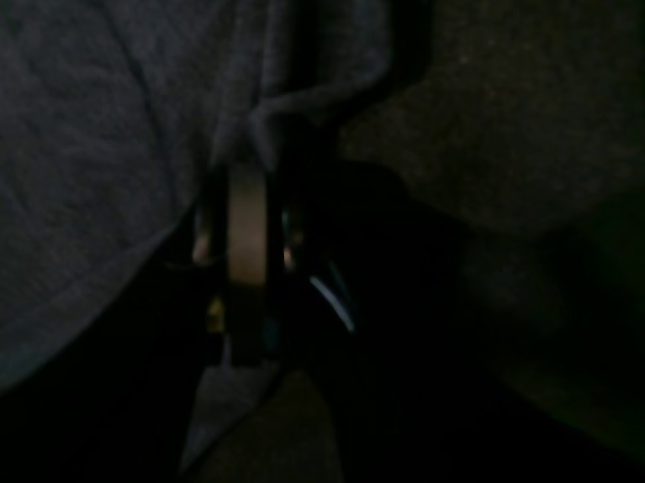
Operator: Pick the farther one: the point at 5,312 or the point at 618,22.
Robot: the point at 5,312
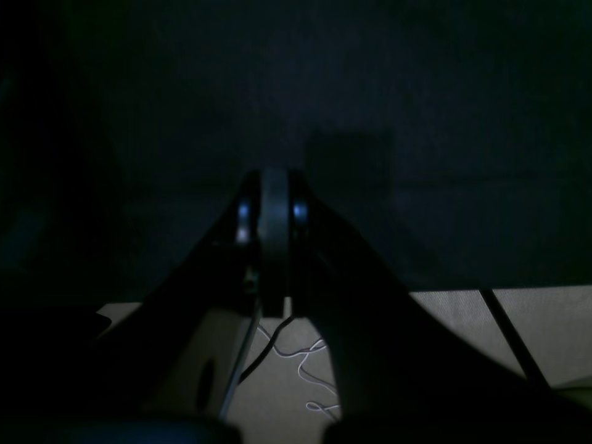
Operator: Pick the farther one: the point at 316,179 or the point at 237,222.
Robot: the point at 316,179
